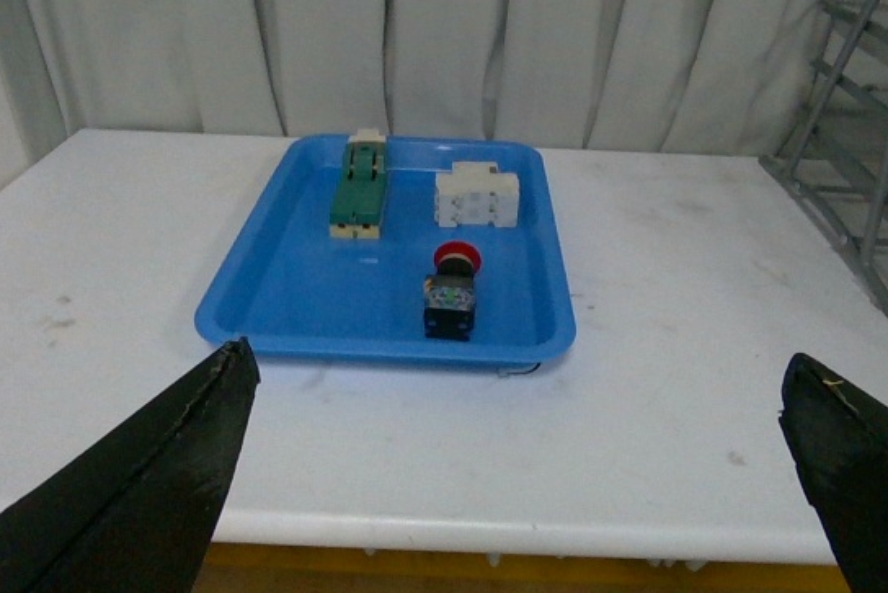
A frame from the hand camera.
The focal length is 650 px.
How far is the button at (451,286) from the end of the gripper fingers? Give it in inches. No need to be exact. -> Approx. 15 inches.
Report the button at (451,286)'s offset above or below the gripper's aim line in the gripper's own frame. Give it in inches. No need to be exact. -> Down: 9 inches.
